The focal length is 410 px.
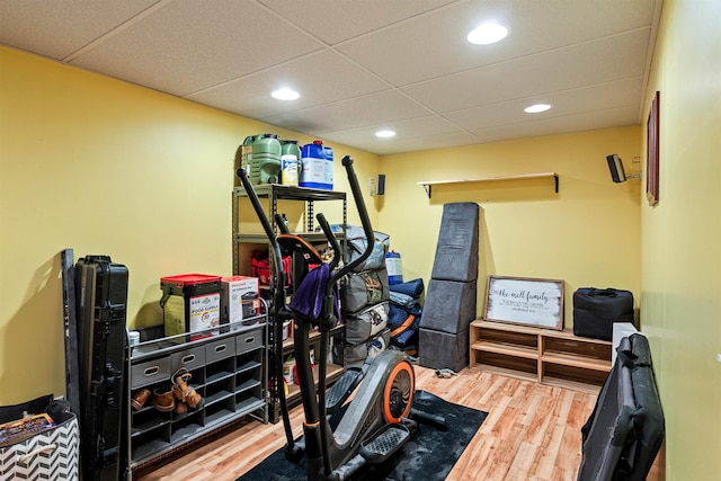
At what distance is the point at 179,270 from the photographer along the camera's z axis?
9.06 ft

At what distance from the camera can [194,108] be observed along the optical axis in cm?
282

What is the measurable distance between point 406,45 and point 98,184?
73.5 inches

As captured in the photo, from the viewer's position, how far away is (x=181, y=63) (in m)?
2.14

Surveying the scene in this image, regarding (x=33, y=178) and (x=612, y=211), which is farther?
(x=612, y=211)

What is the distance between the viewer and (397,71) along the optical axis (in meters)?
2.25

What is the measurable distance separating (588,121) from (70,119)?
143 inches

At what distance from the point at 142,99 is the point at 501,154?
10.5ft

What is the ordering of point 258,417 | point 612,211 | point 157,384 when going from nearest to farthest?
point 157,384
point 258,417
point 612,211

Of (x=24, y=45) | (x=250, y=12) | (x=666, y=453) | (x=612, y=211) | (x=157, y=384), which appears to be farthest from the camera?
(x=612, y=211)

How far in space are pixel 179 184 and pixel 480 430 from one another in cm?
264

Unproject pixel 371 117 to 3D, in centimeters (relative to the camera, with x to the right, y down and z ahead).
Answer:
(8, -97, 321)

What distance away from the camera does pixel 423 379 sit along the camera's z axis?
145 inches

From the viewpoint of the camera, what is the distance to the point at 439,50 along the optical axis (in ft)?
6.47

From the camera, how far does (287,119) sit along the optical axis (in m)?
3.28

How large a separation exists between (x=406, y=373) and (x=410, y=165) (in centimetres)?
266

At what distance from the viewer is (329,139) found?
13.2ft

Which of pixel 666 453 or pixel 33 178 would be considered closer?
pixel 666 453

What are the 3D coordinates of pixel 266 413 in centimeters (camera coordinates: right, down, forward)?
(-66, 121, 283)

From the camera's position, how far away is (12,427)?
5.73 feet

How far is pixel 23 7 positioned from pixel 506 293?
157 inches

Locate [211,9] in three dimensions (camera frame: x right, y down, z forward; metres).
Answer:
(-0.59, -0.92, 1.61)
